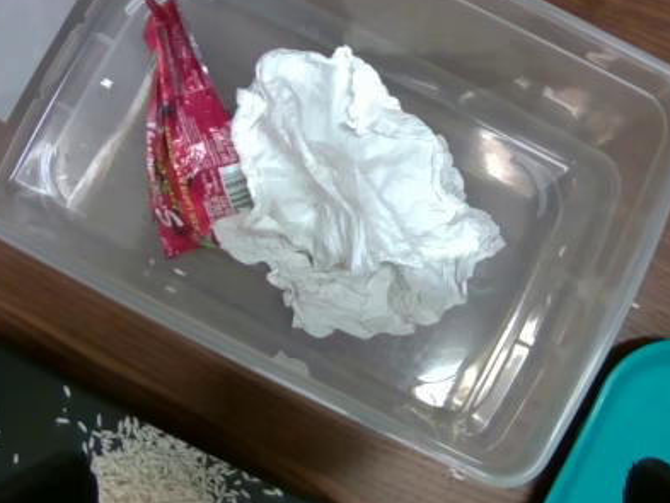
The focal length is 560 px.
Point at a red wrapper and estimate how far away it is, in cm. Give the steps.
Position in the image: (195, 173)
Edge pixels: (147, 128), (226, 109)
Span in pixels = √((226 - 147)² + (128 - 109)²) = 81 px
Physical span ≈ 4.4 cm
Depth = focal length × physical span / span in pixels = 560 × 4.4 / 81 = 30.4 cm
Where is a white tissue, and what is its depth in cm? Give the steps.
Position in the image: (369, 237)
Edge pixels: (239, 90), (442, 313)
Span in pixels = √((442 - 239)² + (313 - 90)²) = 302 px
Physical span ≈ 16.3 cm
Depth = focal length × physical span / span in pixels = 560 × 16.3 / 302 = 30.2 cm
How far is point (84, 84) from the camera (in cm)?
32.4
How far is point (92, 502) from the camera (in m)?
0.098
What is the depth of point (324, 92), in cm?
30.6
